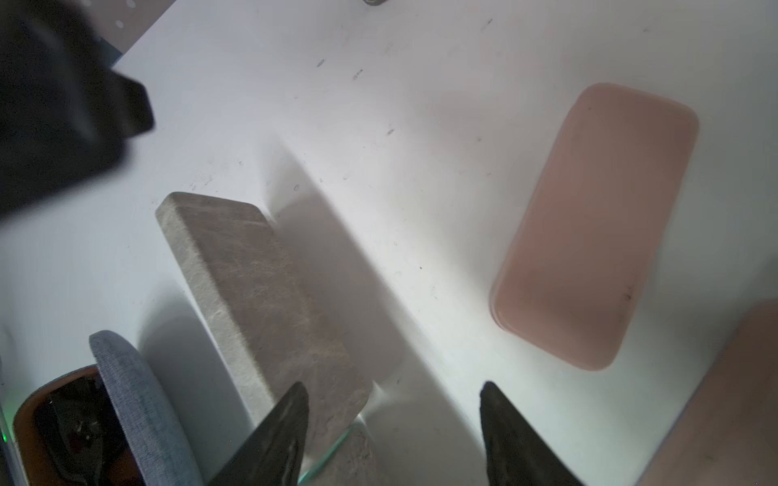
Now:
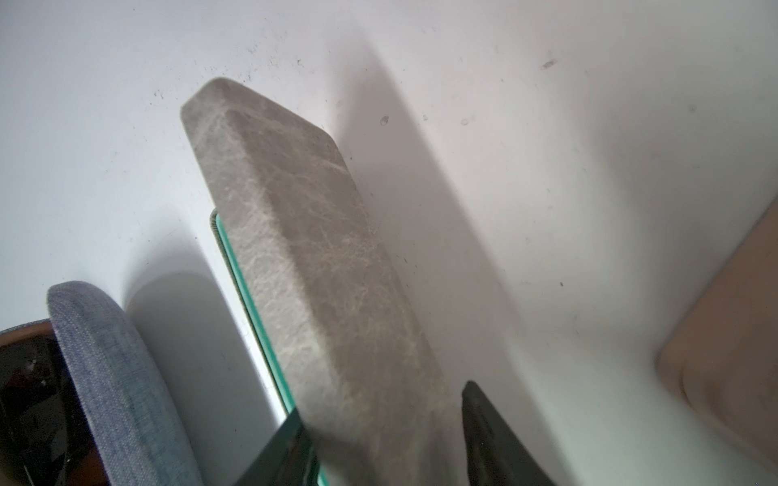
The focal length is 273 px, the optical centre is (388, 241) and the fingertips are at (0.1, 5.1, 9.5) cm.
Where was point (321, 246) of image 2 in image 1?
[231, 265]
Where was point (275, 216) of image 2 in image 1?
[200, 253]
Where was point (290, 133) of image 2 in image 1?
[218, 210]
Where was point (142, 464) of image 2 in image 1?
[150, 436]
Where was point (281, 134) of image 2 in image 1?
[210, 212]
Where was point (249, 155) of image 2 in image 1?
[187, 226]
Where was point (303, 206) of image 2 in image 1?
[221, 246]
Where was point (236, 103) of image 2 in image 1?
[181, 203]
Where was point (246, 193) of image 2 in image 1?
[186, 244]
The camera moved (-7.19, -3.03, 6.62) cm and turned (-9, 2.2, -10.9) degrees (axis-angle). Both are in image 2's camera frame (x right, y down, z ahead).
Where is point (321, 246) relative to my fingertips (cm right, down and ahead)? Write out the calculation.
Match in image 1: (231, 265)
Lens distortion: small
With the camera's turn undone = (231, 265) rotated by (9, -2.2, 10.9) degrees = (218, 190)
Disparity in x = 218 − 321 = -103 px
Pixels from centre = 218 − 388 = -170 px
Depth = (focal length × move right − pixels from centre × move ahead) ÷ disparity = (273 × (-7.19) − (-170) × 6.62) ÷ (-103) = (-1962.87 − (-1125.4)) ÷ (-103) = -837.47 ÷ (-103) = 8.1 cm
Right of the camera = (x − centre x) × depth ÷ focal length = (321 − 388) × 8.1 ÷ 273 = -2.0 cm
Down from the camera = (y − centre y) × depth ÷ focal length = (246 − 241) × 8.1 ÷ 273 = 0.1 cm
From the fingertips = (right, down, depth) − fingertips = (-2.0, 0.1, 8.1) − (0.1, 5.1, 9.5) = (-2.1, -5.0, -1.4) cm
Between the fingers? no
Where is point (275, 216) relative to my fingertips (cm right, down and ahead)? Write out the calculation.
Match in image 1: (200, 253)
Lens distortion: small
With the camera's turn undone = (200, 253) rotated by (9, -2.2, 10.9) degrees = (186, 171)
Disparity in x = 186 − 275 = -89 px
Pixels from centre = 186 − 388 = -202 px
Depth = (focal length × move right − pixels from centre × move ahead) ÷ disparity = (273 × (-7.19) − (-202) × 6.62) ÷ (-89) = (-1962.87 − (-1337.24)) ÷ (-89) = -625.63 ÷ (-89) = 7.0 cm
Right of the camera = (x − centre x) × depth ÷ focal length = (275 − 388) × 7.0 ÷ 273 = -2.9 cm
Down from the camera = (y − centre y) × depth ÷ focal length = (216 − 241) × 7.0 ÷ 273 = -0.6 cm
From the fingertips = (right, down, depth) − fingertips = (-2.9, -0.6, 7.0) − (0.1, 5.1, 9.5) = (-3.0, -5.7, -2.5) cm
Between the fingers? no
